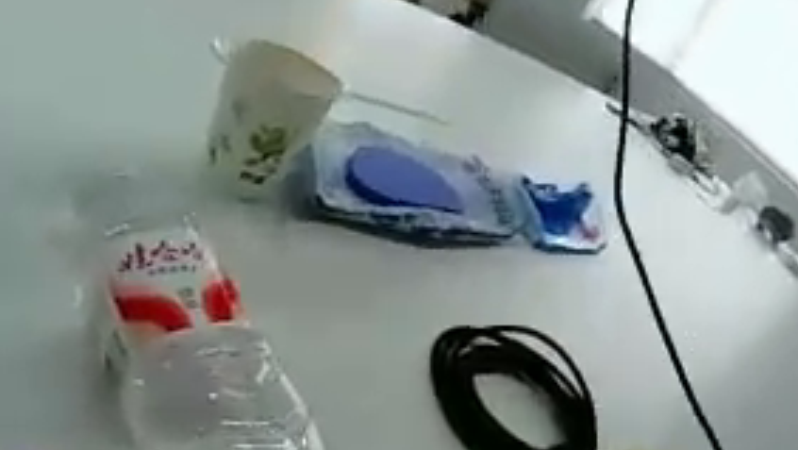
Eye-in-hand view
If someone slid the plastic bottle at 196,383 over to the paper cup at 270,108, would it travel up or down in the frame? Up.
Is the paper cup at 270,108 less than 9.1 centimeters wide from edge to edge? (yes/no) Yes.
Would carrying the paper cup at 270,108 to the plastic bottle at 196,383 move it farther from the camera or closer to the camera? Closer.
